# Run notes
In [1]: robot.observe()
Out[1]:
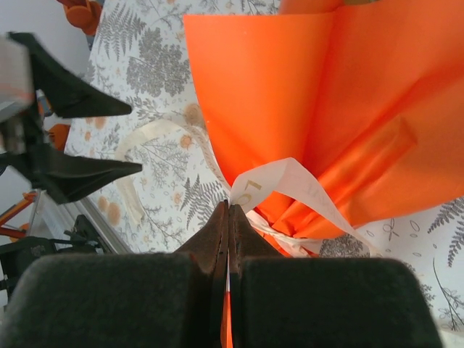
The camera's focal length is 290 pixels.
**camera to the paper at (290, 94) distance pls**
18.6 cm

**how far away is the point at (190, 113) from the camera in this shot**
39.3 cm

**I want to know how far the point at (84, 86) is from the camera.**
26.9 cm

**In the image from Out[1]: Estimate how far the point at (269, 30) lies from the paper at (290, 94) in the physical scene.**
4.1 cm

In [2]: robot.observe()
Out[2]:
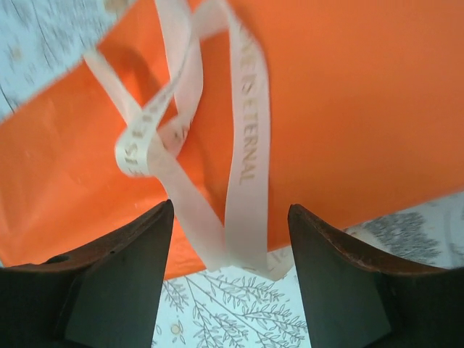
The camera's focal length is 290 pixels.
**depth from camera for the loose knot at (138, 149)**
15.5 cm

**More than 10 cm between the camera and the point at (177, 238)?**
yep

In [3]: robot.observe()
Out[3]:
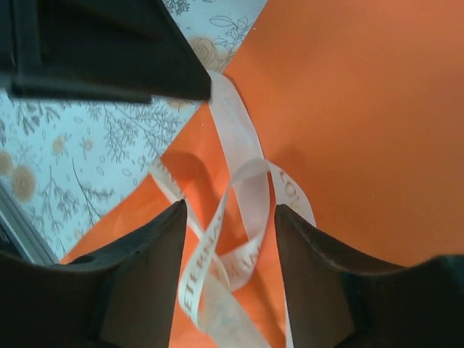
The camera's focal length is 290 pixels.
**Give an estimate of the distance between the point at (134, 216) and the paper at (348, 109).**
16.1 cm

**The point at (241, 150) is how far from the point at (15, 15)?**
13.0 cm

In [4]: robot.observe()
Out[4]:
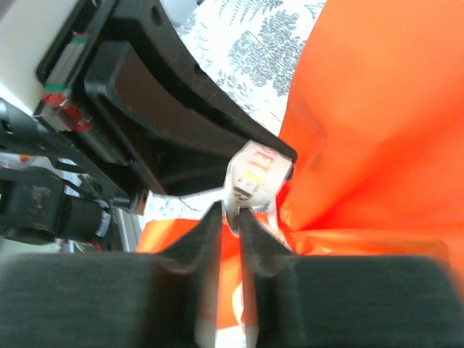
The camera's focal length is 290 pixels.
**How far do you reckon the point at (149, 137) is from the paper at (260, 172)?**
5.7 cm

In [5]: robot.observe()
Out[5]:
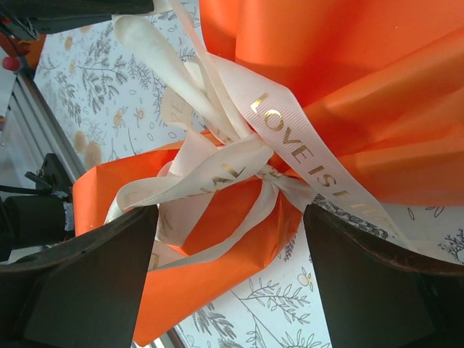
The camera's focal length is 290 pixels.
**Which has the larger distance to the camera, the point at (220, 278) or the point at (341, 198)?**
the point at (220, 278)

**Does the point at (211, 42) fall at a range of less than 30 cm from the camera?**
yep

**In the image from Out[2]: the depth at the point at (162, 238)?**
12.6 cm

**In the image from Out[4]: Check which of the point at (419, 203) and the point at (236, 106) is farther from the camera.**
the point at (419, 203)

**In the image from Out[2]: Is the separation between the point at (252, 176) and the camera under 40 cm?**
yep

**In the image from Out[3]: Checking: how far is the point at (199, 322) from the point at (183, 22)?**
22.9 cm

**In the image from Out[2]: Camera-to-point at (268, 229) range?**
17.7 cm

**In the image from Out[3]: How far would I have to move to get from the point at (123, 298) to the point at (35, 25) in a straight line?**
7.6 cm

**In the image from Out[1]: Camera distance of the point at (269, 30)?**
17.1 cm

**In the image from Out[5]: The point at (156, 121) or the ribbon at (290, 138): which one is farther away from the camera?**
the point at (156, 121)

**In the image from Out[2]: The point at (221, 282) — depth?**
22.0 cm

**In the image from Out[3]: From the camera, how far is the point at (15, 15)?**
7.4 cm

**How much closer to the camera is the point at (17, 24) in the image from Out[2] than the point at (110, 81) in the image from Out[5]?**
6.4 cm

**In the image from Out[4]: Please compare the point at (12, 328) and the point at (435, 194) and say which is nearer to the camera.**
the point at (12, 328)

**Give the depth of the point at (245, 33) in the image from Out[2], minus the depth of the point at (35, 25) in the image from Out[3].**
10.7 cm

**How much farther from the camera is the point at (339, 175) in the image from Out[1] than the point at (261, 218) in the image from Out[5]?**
6.6 cm

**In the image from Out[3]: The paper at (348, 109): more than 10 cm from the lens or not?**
yep

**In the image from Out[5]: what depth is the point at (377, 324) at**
7.4 cm

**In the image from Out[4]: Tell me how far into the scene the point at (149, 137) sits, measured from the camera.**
13.9 cm

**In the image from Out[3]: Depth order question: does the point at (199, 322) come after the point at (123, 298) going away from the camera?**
yep

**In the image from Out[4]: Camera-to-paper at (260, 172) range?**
13.9 cm

